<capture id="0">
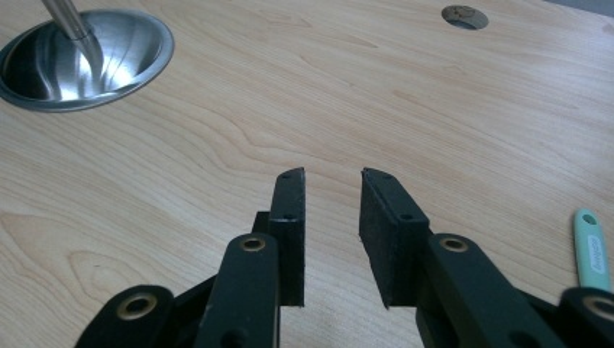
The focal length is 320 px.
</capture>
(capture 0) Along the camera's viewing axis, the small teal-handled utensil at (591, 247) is 0.181 m out.
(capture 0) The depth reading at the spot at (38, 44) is 0.275 m.
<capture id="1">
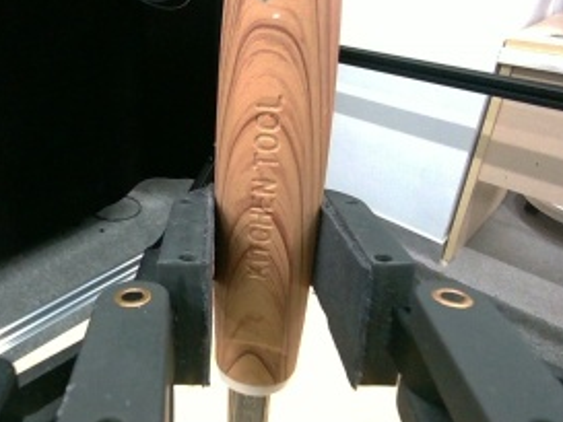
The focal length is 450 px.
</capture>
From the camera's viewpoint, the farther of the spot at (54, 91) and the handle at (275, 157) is the spot at (54, 91).
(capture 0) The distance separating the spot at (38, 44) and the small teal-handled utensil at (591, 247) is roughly 0.440 m.
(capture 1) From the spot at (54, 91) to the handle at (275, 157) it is 1.398 m.
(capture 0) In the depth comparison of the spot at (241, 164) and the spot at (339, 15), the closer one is the spot at (241, 164).
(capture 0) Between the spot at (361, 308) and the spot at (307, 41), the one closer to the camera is the spot at (361, 308).
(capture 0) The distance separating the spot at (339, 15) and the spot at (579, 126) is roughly 0.239 m.
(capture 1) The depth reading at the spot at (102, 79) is 1.381 m.
